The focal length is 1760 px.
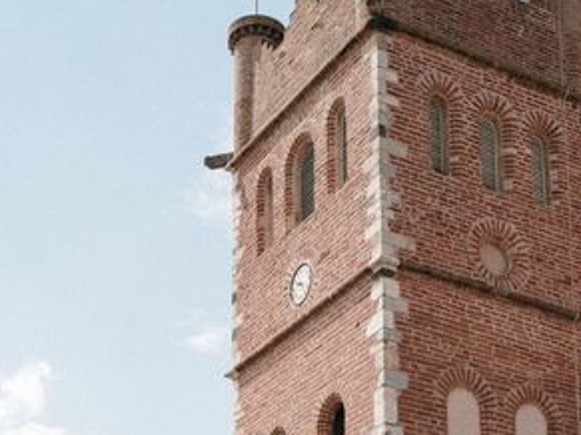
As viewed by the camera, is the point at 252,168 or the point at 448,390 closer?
the point at 448,390

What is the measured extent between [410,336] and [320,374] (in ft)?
6.21

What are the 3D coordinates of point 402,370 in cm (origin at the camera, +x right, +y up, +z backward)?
(155, -212, -2447)

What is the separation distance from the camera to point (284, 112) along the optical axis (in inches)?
1140

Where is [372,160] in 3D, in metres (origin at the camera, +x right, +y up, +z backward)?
(1.20, 0.84, -25.87)

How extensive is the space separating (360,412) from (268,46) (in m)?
8.49

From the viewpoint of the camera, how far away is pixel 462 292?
25.6 meters

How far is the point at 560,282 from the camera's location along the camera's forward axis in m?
26.8

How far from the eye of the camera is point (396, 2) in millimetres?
27025

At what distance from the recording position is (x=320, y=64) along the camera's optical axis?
28084 mm

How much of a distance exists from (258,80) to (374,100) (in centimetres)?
478

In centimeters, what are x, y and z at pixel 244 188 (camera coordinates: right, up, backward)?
(-78, 49, -3012)

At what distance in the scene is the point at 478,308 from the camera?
84.3ft

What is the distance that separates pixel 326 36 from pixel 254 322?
473cm

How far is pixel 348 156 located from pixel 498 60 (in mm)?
3044

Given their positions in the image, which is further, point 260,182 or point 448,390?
point 260,182

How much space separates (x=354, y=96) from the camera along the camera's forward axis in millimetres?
26893

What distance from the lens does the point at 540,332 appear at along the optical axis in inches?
1033

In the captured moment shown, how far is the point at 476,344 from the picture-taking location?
83.4 ft

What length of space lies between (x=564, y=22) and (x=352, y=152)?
497 centimetres
